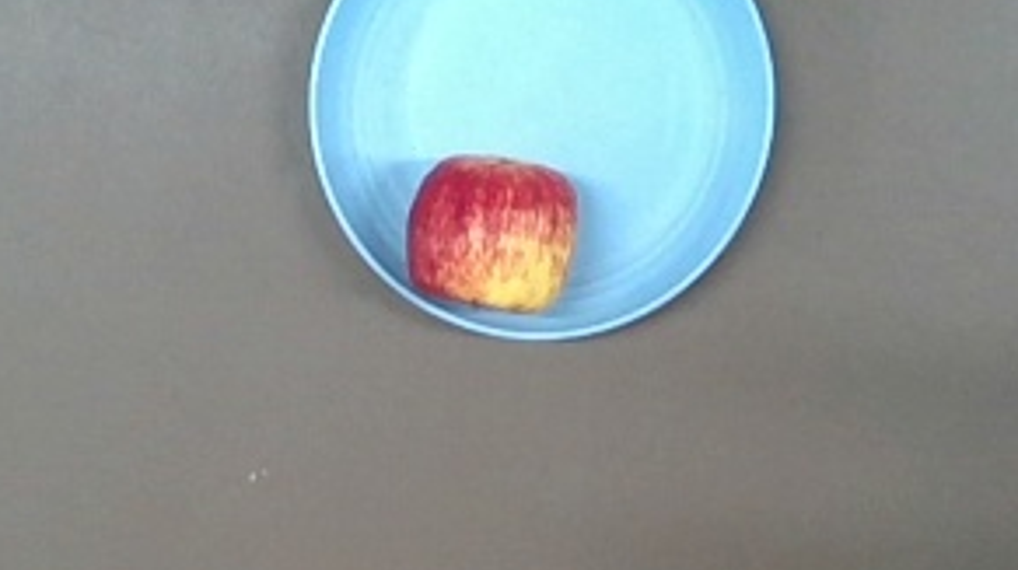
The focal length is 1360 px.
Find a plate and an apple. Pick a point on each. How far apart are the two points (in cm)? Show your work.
Plate: at (571, 33), depth ≈ 59.1 cm
Apple: at (498, 232), depth ≈ 54.7 cm
Difference in the image plane ≈ 9.9 cm
Depth difference = 59.1 - 54.7 = 4.4 cm
Total distance = √(difference in the image plane² + depth difference²) = √(9.9² + 4.4²) = 10.8 cm
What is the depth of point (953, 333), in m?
0.620
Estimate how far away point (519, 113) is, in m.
0.599
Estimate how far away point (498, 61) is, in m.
0.595
